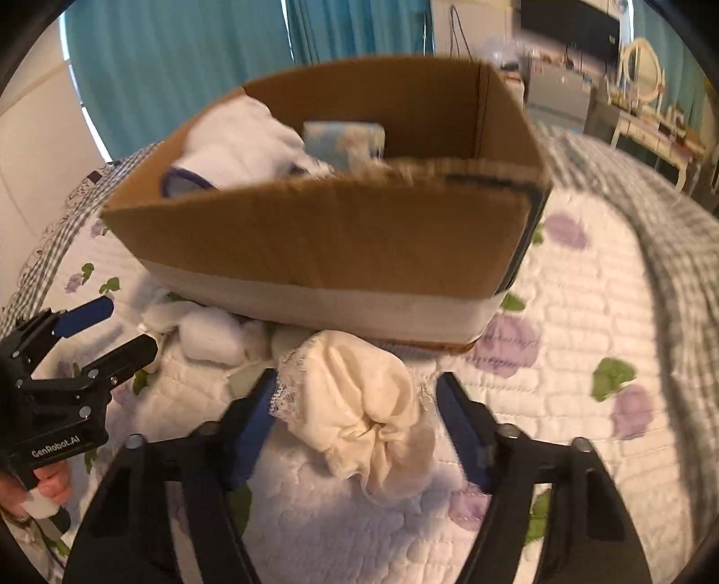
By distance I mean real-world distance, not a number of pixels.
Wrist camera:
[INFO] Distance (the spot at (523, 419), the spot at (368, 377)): 9.4 centimeters
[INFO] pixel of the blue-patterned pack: (343, 142)
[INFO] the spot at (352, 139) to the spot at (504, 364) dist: 19.4 centimeters
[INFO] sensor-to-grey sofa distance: grey sofa not visible
